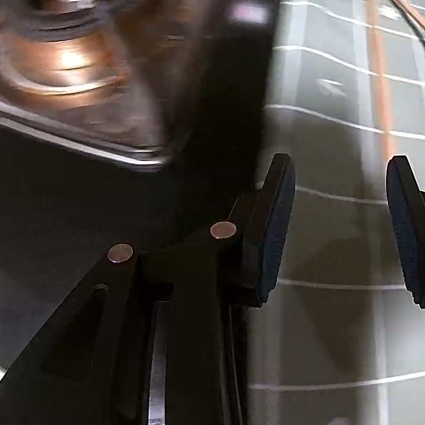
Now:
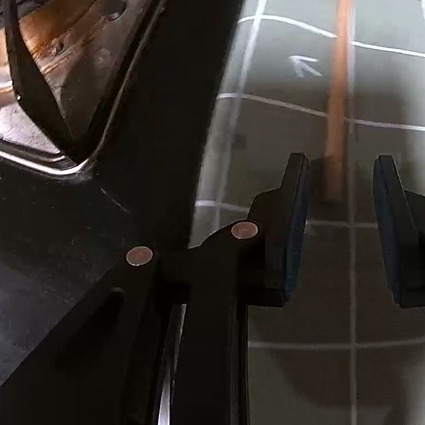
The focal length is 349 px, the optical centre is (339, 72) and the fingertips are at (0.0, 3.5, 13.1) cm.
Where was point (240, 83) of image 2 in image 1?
[281, 100]
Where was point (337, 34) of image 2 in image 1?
[352, 63]
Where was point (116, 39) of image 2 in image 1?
[180, 58]
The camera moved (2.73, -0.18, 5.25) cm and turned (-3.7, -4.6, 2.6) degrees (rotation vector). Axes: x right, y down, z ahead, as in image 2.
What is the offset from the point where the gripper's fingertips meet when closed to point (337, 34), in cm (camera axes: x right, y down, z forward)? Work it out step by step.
Same point in image 1: (352, 63)
Lens distortion: small
Without the rotation = (352, 63) rotated by (3.7, 4.6, -2.6) degrees = (379, 39)
Disparity in x = 379 - 337 = 42 px
Pixels from centre = 379 - 339 = 40 px
Depth = (focal length * move right - pixels from centre * move ahead) / disparity = (349 * 2.73 - 40 * 5.25) / 42 = (952.77 - 210) / 42 = 742.77 / 42 = 17.7 cm
Right of the camera = (x - centre x) * depth / focal length = (337 - 339) * 17.7 / 349 = -0.1 cm
Down from the camera = (y - centre y) * depth / focal length = (34 - 72) * 17.7 / 349 = -1.9 cm
From the fingertips = (right, down, depth) - fingertips = (-0.1, -1.9, 17.7) - (0.0, 3.5, 13.1) = (-0.1, -5.4, 4.6) cm
Would closing now pinch that exact spot? no
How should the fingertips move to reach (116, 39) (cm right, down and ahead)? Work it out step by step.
Same point in image 1: (180, 58)
Lens distortion: too large to triangulate
Estimated depth ≈ 13.7 cm
Right of the camera ≈ -10.3 cm
Down from the camera ≈ -1.6 cm
From the fingertips = (right, down, depth) - fingertips = (-10.3, -1.6, 13.7) - (0.0, 3.5, 13.1) = (-10.3, -5.1, 0.6) cm
Would closing now pinch that exact spot? no
